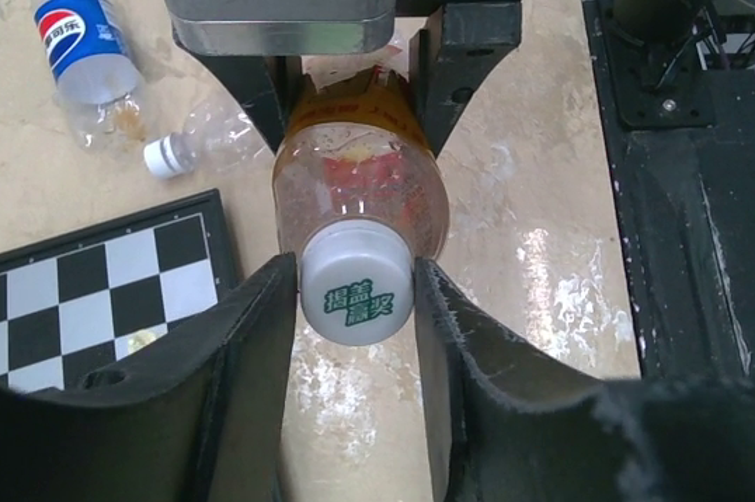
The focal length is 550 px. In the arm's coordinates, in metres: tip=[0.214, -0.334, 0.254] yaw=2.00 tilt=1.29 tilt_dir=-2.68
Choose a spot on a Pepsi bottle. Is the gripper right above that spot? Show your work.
Pepsi bottle: at (75, 51)
Going straight down, the gripper lands at: (353, 271)
Gap right in the image ≈ -0.244 m
Gap up in the image ≈ 0.231 m
Image right, in the arm's axes = (cos(yaw), sin(yaw)) = (cos(2.00), sin(2.00)) = (-0.416, 0.909)
Image up, in the arm's axes = (-sin(yaw), cos(yaw)) = (-0.909, -0.416)
Move = gap right × image right + gap up × image up = -0.244 × (-0.416, 0.909) + 0.231 × (-0.909, -0.416) = (-0.108, -0.318) m
Goal = tip + move = (0.214, -0.334) + (-0.108, -0.318) = (0.106, -0.652) m
Length of the move = √((-0.108)² + (-0.318)²) = 0.336 m
Lined up (within 0.02 m)? 0.336 ≥ 0.02, so no
